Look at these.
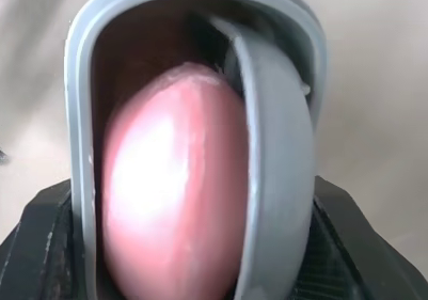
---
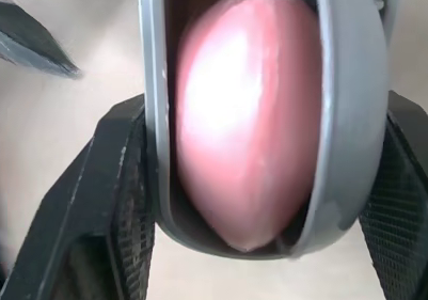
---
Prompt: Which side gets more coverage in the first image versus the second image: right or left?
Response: Right

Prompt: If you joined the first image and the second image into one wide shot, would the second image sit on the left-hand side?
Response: Yes

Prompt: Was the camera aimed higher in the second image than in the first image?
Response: No

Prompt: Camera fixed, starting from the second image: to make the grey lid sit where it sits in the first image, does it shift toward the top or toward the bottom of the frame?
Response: Toward the bottom

